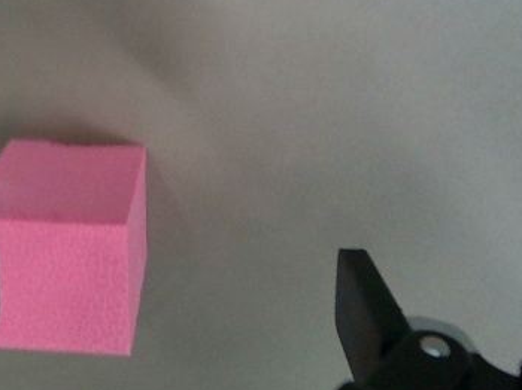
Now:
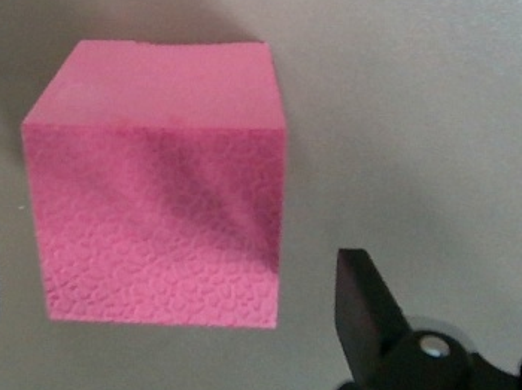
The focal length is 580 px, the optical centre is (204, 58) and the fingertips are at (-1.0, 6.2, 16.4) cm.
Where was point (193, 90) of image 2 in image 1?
[73, 192]
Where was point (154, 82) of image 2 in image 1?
[50, 184]
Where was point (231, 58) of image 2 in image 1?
[114, 160]
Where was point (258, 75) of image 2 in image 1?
[129, 176]
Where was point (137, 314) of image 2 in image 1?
[35, 343]
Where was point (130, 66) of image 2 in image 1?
[40, 166]
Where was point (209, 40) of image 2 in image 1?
[103, 143]
